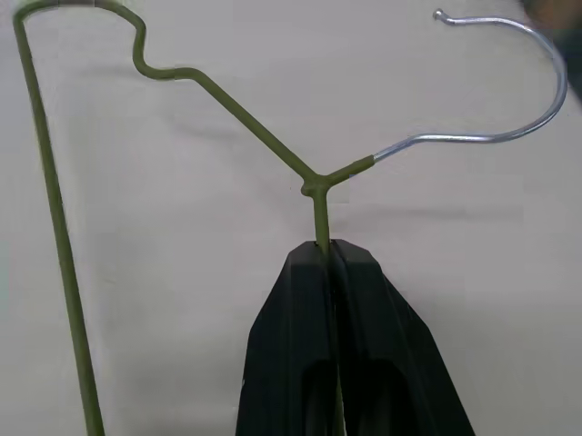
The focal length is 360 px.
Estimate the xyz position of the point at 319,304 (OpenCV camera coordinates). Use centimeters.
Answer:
(0.6, 1.6, 6.7)

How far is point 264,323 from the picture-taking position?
0.066 meters

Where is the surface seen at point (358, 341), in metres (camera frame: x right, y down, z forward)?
(0.012, 0.022, 0.063)

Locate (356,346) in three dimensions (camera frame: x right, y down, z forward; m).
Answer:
(0.012, 0.023, 0.063)

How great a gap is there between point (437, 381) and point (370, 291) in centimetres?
1.9

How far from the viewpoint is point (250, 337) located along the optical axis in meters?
0.065

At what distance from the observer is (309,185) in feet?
0.377

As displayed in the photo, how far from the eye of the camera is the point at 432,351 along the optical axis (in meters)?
0.063

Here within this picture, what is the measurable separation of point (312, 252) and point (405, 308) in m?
0.024

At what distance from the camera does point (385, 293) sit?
0.228 ft

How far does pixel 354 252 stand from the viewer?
0.082 meters

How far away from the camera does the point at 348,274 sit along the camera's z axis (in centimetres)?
7.4

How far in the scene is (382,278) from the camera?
7.2 centimetres

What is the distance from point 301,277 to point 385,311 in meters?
0.017

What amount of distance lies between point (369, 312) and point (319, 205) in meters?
0.043

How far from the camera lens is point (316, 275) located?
0.236 ft
